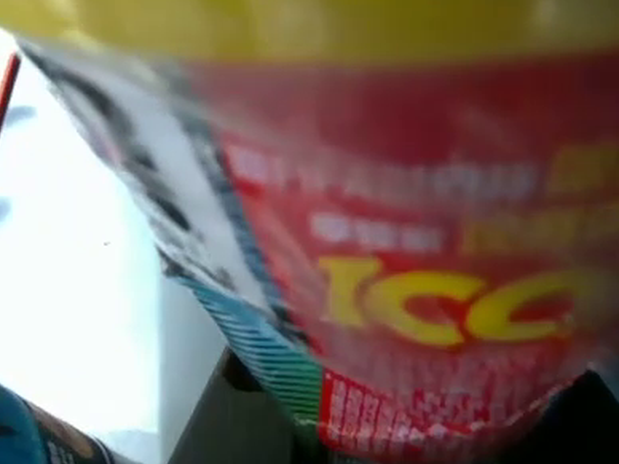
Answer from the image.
Question: What is the distance between the camera and the point at column 59, row 389? Answer in m.
Answer: Roughly 0.257 m

Question: Let me know whether the point at column 53, row 239 is farther from the camera than 0.8 m. Return a boolean.
Answer: False

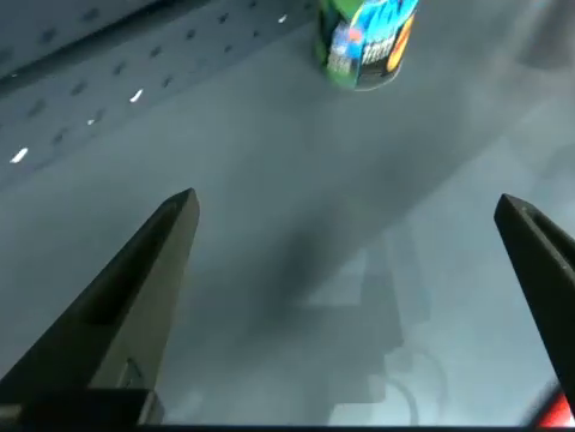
Question: What is the distance between the camera and the point at column 558, row 108? Answer in m.
Answer: Roughly 0.276 m

Question: Let me know whether the point at column 134, row 154 is farther from the camera than 0.2 m. Return a boolean.
Answer: True

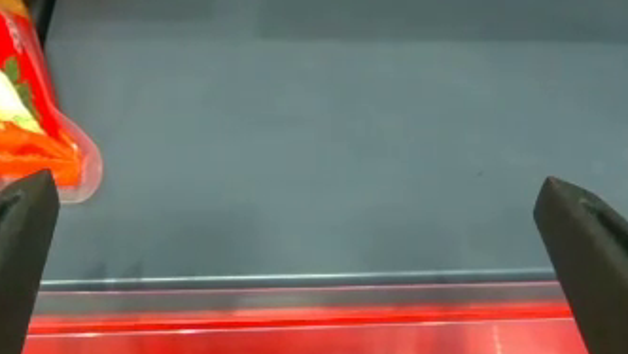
Question: What is the distance between the camera and the point at column 347, row 216? Answer in m.
Answer: Roughly 0.206 m

Question: Let me know whether the point at column 108, row 214 is farther from the camera than 0.3 m. Return a boolean.
Answer: False

